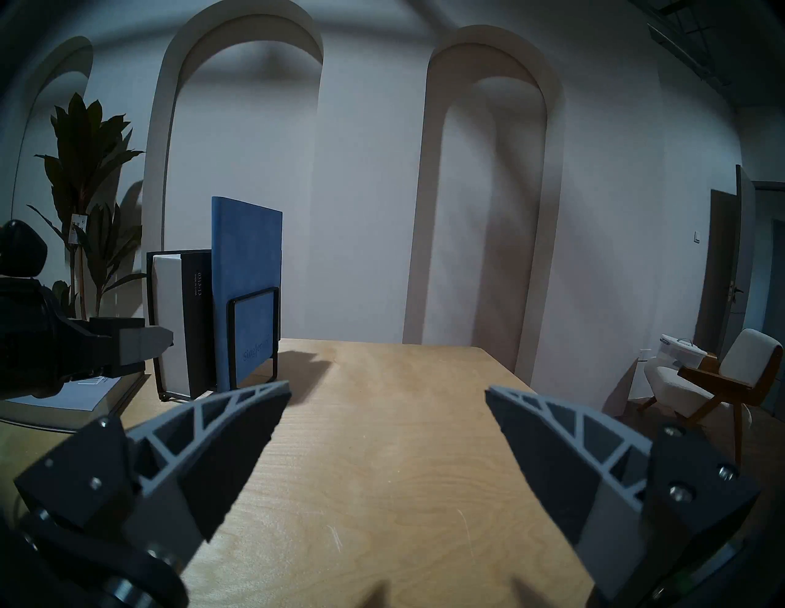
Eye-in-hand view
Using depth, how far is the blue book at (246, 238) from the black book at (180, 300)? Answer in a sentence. The straight-line distance between the blue book at (246, 238) and the black book at (180, 300) is 10.5 centimetres.
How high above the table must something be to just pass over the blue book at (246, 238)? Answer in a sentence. The top of the blue book at (246, 238) is 23.6 centimetres above the table.
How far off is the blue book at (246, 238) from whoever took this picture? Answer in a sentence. Along the camera's viewing axis, the blue book at (246, 238) is 33.1 centimetres out.
